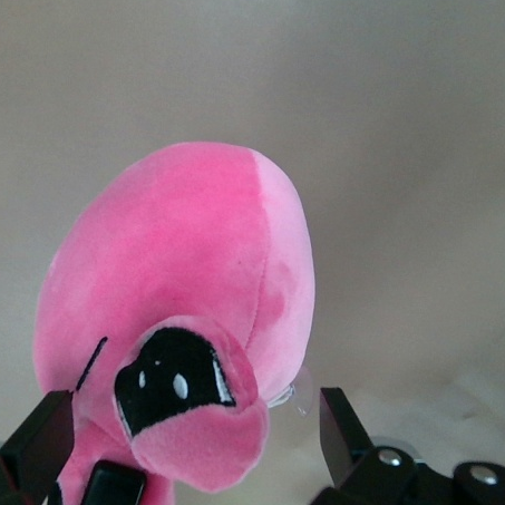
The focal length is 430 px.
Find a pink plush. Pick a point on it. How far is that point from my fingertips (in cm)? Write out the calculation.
Where the fingertips would meet: pixel (196, 396), depth ≈ 16.4 cm
Pink plush: pixel (175, 303), depth ≈ 17.0 cm
Forward = object depth − fingertip depth = 17.0 − 16.4 = 0.6 cm
Right of the fingertips ≈ -0.8 cm
Down from the fingertips ≈ -3.4 cm
Total distance = √(forward² + right² + down²) = √(0.6² + (-0.8)² + (-3.4)²) = 3.5 cm
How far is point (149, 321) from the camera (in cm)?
17.0
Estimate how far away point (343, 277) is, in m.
0.631
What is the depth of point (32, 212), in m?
0.608
